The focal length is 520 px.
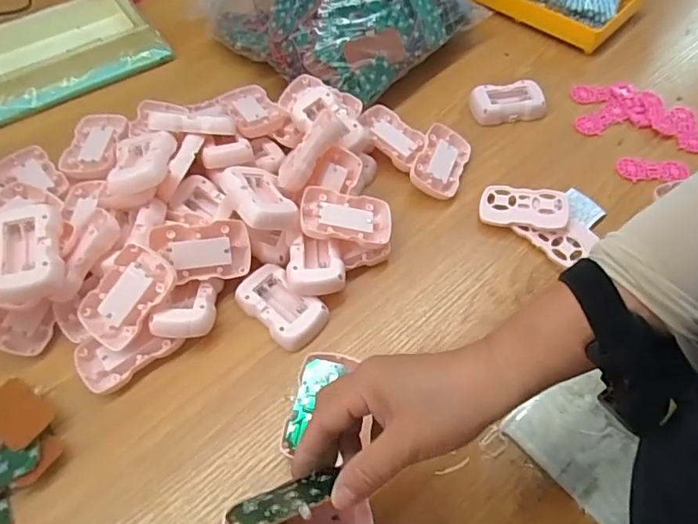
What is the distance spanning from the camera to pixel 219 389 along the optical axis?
1.554 feet

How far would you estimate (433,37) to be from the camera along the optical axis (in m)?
0.675

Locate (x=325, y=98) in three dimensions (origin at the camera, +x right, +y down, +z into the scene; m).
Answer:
(-0.025, -0.186, 0.575)

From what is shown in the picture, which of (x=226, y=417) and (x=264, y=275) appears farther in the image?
(x=264, y=275)

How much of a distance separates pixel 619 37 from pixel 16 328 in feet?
2.782

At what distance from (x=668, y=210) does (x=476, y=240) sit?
26.7 centimetres

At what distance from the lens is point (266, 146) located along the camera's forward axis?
0.615 metres

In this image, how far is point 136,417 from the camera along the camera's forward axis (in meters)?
0.463

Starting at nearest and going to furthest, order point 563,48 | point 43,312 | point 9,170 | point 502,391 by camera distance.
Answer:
point 502,391 < point 43,312 < point 9,170 < point 563,48

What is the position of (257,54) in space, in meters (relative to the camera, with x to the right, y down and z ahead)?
(-0.124, -0.288, 0.705)

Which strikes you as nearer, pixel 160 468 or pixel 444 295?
pixel 160 468

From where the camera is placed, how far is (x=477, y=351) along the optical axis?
303 mm

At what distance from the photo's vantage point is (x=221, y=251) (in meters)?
0.510

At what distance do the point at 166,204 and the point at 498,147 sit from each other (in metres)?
0.393

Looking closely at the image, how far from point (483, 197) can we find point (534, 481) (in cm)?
29.1

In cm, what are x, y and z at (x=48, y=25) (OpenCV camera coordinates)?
(-44.0, -34.9, 76.1)

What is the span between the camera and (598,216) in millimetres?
553

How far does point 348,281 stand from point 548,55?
19.04 inches

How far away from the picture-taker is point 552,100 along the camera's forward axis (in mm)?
673

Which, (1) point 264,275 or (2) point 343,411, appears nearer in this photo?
(2) point 343,411

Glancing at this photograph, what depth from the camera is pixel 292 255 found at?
0.508m

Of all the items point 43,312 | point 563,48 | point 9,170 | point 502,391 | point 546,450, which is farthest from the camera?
point 563,48

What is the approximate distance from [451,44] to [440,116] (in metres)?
0.145
